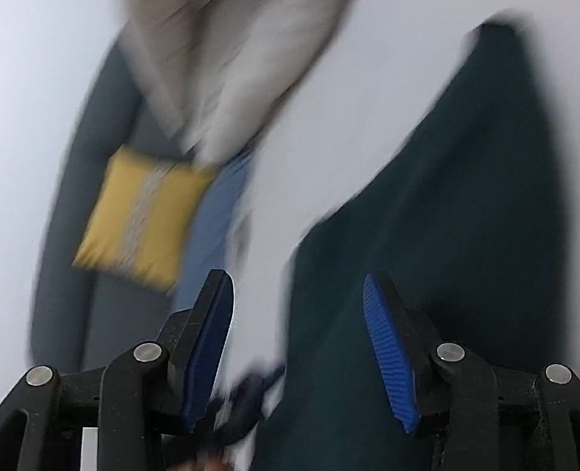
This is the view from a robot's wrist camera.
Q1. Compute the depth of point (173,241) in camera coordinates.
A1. Approx. 1262 mm

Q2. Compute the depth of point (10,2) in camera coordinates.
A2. Approx. 1358 mm

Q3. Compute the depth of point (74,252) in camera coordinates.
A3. Approx. 1375 mm

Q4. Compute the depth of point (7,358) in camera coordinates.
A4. Approx. 1369 mm

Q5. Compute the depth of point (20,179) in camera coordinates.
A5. Approx. 1418 mm

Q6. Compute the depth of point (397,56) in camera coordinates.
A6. Approx. 299 mm

